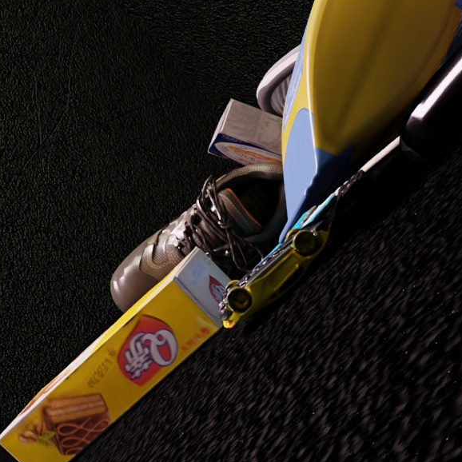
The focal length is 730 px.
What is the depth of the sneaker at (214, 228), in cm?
74.0
